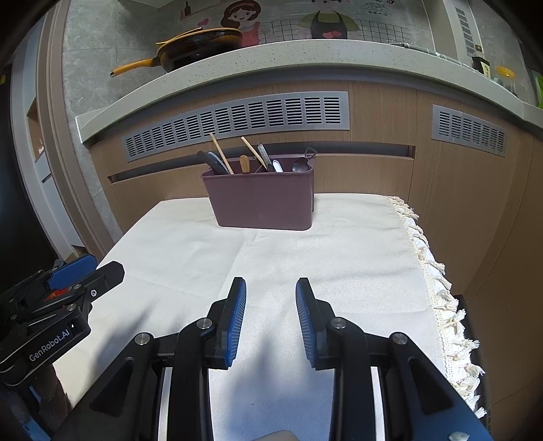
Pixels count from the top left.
In camera coordinates, the tasselled fringe seen at column 438, row 271 has a depth of 22.1cm.
The estimated depth of the spot at pixel column 235, row 112 from the camera is 38.0cm.
Measured from the camera, the spot at pixel column 189, row 272 is 29.8cm away.
From the spot at pixel column 189, row 272 to the spot at pixel column 296, row 270 it is 16.0cm.
In camera coordinates, the spot at pixel column 139, row 272 has a depth of 30.8cm.
Seen from the camera, the spot at pixel column 288, row 234 lies at a depth of 34.5cm.
